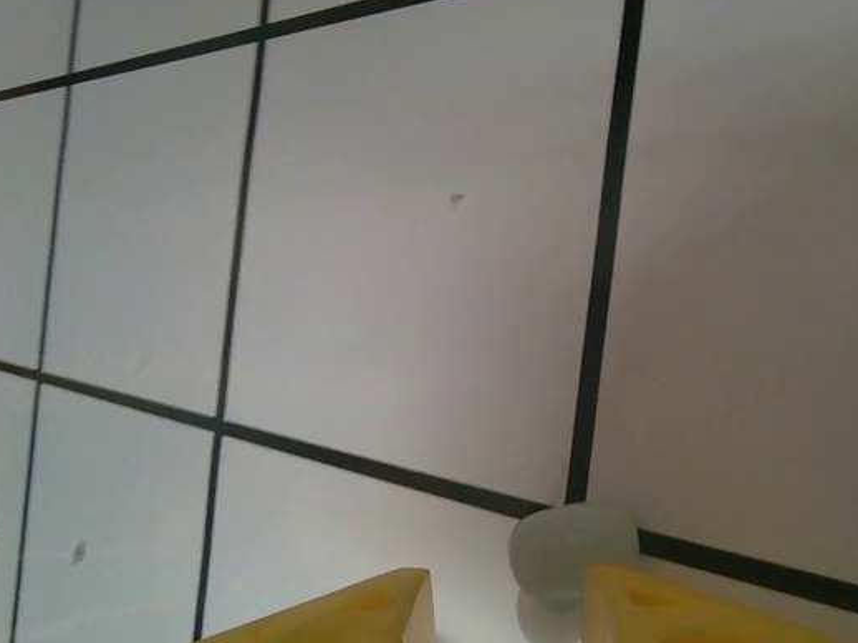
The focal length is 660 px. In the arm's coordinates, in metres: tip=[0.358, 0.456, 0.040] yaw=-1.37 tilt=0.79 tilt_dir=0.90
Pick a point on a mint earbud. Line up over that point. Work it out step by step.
Mint earbud: pixel (570, 546)
Spot straight below the gripper: (550, 582)
Offset right in the image ≈ 0.002 m
Offset up in the image ≈ 0.006 m
Image right, in the arm's axes = (cos(yaw), sin(yaw)) = (cos(-1.37), sin(-1.37)) = (0.199, -0.980)
Image up, in the arm's axes = (-sin(yaw), cos(yaw)) = (0.980, 0.199)
Move = offset right * image right + offset up * image up = 0.002 * (0.199, -0.980) + 0.006 * (0.980, 0.199) = (0.006, -0.001) m
New position = tip + move = (0.358, 0.456) + (0.006, -0.001) = (0.364, 0.455) m
Distance to move = sqrt(0.006^2 + (-0.001)^2) = 0.006 m
Lined up before the move (within 0.02 m)? 0.006 < 0.02, so yes
